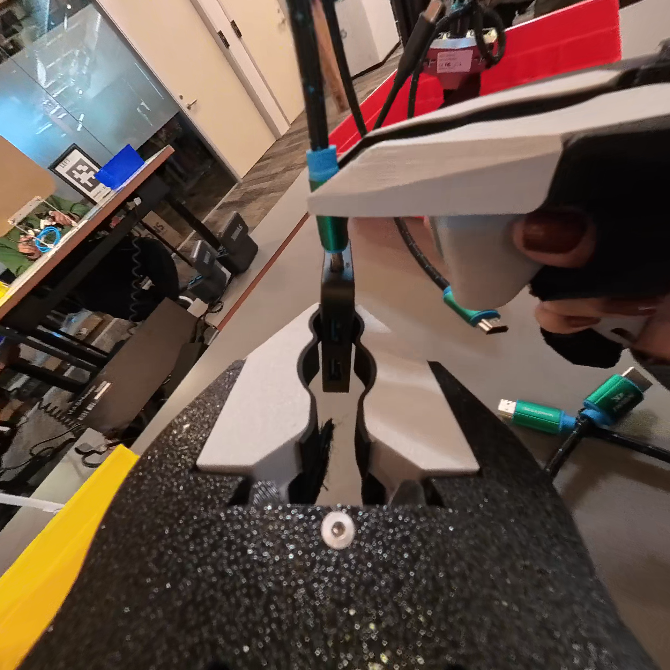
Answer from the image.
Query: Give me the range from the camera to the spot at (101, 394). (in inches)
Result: 19 in
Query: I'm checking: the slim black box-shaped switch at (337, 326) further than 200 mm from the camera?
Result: no
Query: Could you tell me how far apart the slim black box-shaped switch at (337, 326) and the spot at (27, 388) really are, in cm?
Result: 425 cm
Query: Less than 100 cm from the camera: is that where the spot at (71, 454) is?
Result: yes
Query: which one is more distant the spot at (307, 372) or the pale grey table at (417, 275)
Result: the pale grey table at (417, 275)
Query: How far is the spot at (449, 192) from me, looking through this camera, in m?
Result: 0.07 m
